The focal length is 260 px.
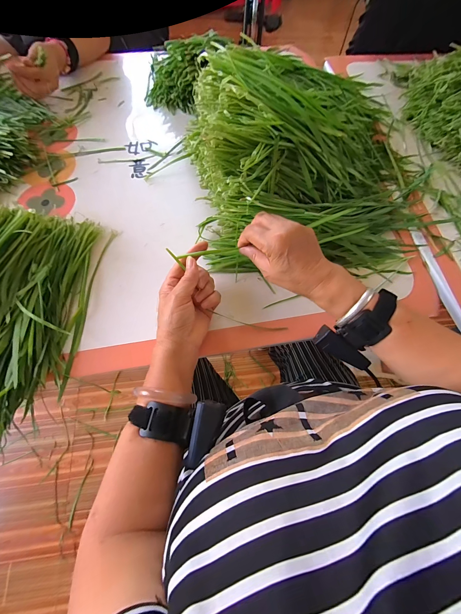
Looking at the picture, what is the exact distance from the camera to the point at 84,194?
1.532 ft

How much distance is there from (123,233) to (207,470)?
0.387 metres

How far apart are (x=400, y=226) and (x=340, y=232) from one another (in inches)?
5.78

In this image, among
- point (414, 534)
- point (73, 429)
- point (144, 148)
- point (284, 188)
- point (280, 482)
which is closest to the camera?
point (414, 534)

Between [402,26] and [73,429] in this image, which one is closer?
[402,26]

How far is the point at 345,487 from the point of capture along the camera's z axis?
0.175 meters

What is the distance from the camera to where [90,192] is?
0.470 metres

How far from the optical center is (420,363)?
0.281 meters

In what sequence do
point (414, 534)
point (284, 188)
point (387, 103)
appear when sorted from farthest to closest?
point (387, 103) → point (284, 188) → point (414, 534)

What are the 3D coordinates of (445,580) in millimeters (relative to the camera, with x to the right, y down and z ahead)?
(105, 134, 129)

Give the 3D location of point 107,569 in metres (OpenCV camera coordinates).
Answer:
(-0.095, 0.203, 0.203)

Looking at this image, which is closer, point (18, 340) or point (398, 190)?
point (18, 340)

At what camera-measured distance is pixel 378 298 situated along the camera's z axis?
0.306 m

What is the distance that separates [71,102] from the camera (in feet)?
1.922

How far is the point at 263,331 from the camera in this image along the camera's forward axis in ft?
1.250

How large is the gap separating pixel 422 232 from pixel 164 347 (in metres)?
0.476

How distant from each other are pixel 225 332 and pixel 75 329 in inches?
8.28

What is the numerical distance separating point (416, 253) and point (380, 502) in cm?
41.3

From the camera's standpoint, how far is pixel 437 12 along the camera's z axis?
2.018 feet

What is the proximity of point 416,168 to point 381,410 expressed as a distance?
53.2 cm

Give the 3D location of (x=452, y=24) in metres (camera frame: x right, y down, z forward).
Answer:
(0.517, -0.658, 0.611)

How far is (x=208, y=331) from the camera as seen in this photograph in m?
0.365

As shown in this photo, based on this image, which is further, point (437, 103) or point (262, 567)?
point (437, 103)
